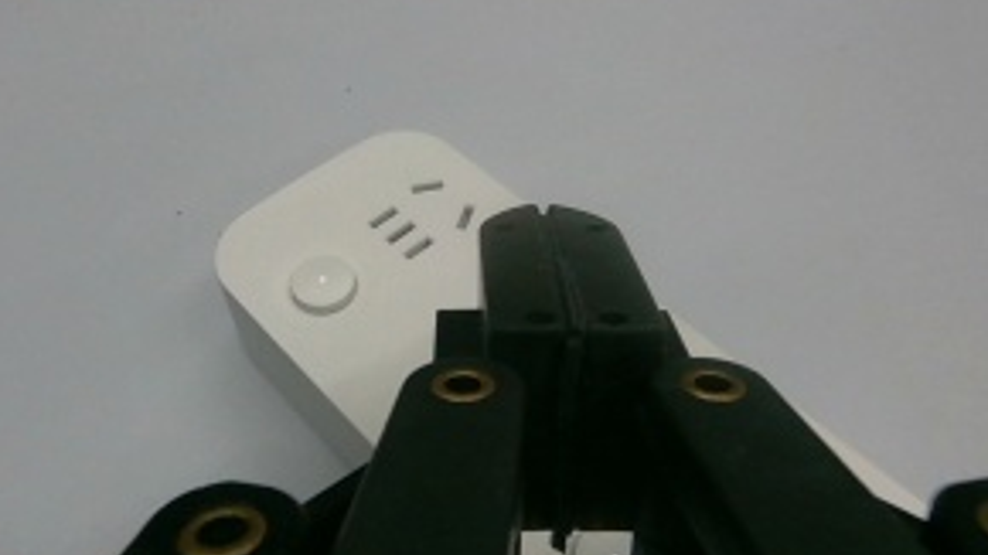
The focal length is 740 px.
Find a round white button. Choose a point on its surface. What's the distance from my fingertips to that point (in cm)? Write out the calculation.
Where the fingertips would meet: pixel (523, 271), depth ≈ 10.8 cm
Round white button: pixel (321, 280), depth ≈ 16.1 cm
Forward = object depth − fingertip depth = 16.1 − 10.8 = 5.3 cm
Right of the fingertips ≈ -4.2 cm
Down from the fingertips ≈ 0.0 cm
Straight-line distance = √(forward² + right² + down²) = √(5.3² + (-4.2)² + 0.0²) = 6.8 cm
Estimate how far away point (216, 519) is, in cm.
6.2
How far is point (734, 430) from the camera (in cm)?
7.0
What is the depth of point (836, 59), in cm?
26.4
